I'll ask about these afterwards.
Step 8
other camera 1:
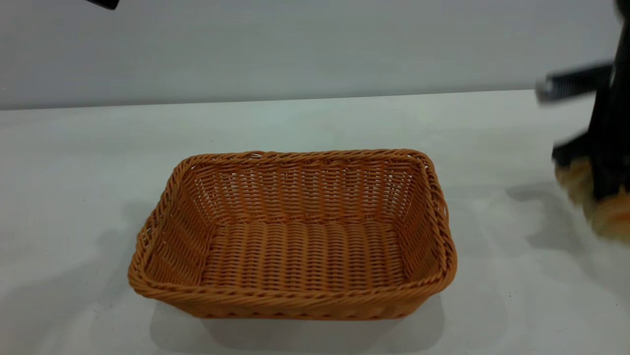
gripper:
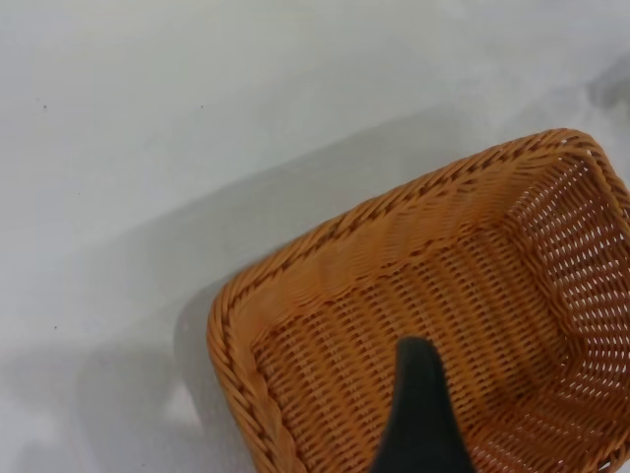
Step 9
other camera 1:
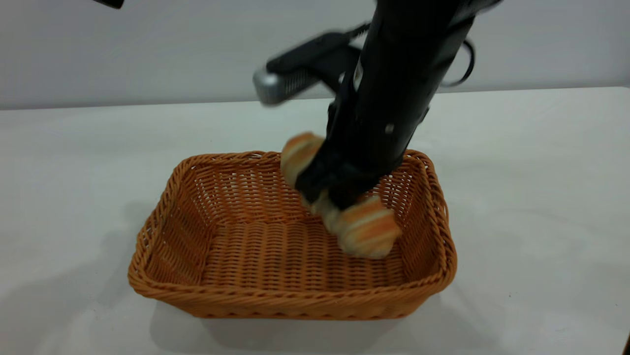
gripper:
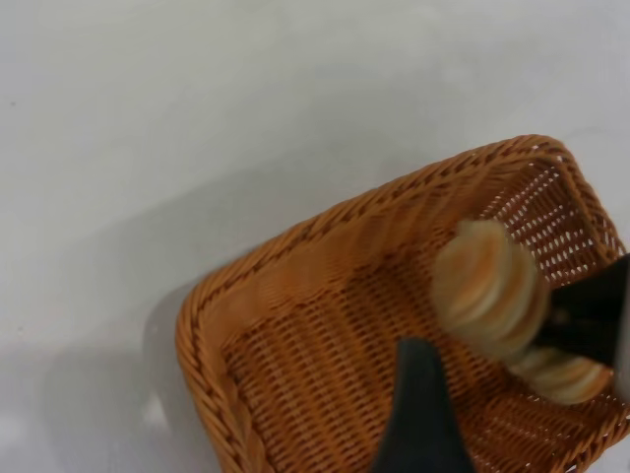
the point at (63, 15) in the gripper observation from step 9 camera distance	41 cm.
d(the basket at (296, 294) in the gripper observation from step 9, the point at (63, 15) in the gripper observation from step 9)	25 cm.
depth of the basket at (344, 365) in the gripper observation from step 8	41 cm.
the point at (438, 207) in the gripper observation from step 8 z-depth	39 cm.
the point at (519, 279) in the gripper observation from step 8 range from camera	46 cm.
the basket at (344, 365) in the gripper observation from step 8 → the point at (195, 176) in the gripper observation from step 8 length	17 cm.
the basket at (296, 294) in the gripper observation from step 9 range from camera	40 cm.
